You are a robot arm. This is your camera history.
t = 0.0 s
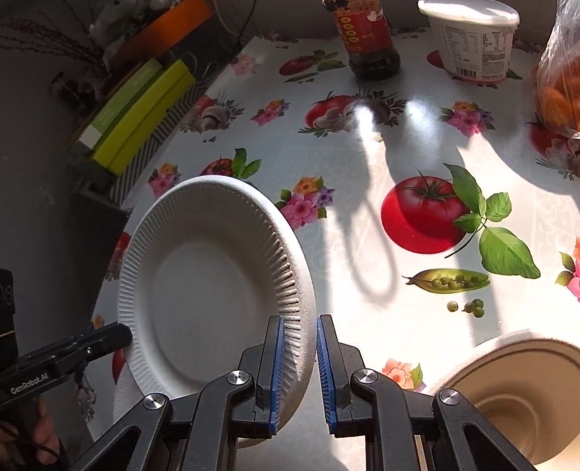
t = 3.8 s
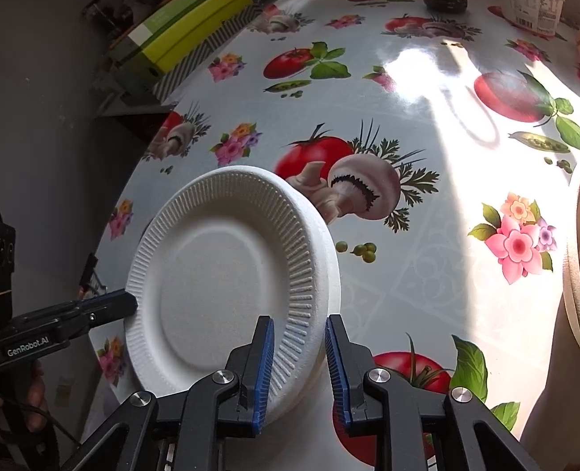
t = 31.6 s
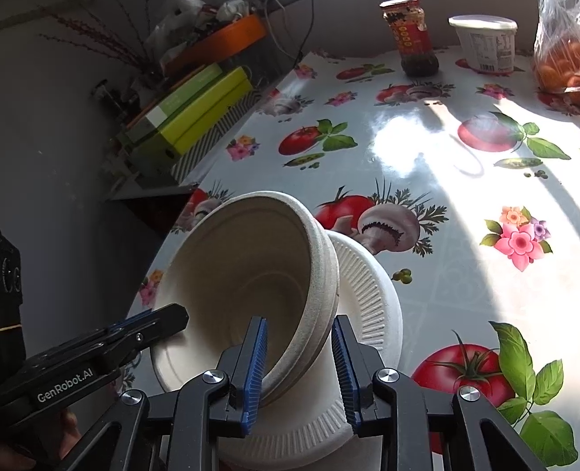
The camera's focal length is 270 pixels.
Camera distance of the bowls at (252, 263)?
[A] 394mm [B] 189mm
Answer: [B]
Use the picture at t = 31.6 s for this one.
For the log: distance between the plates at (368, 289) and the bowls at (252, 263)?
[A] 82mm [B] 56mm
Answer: [A]
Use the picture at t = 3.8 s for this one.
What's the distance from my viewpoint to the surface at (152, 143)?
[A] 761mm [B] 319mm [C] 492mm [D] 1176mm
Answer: [B]
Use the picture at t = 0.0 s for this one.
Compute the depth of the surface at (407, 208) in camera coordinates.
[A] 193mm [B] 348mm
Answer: [A]
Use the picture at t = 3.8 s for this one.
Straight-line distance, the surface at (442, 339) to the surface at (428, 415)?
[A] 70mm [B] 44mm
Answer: [A]
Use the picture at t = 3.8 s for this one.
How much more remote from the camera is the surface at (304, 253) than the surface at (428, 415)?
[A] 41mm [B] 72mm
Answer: [B]
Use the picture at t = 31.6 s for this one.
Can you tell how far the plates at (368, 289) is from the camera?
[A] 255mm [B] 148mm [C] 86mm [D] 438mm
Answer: [B]
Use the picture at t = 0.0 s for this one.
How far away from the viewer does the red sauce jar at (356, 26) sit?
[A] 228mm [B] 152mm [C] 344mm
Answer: [A]
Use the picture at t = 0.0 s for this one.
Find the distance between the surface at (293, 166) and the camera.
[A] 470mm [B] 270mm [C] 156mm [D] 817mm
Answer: [B]
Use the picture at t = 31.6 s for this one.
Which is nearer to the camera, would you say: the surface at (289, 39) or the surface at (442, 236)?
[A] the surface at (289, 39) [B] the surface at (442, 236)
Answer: [B]
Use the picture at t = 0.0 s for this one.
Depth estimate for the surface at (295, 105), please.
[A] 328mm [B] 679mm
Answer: [A]
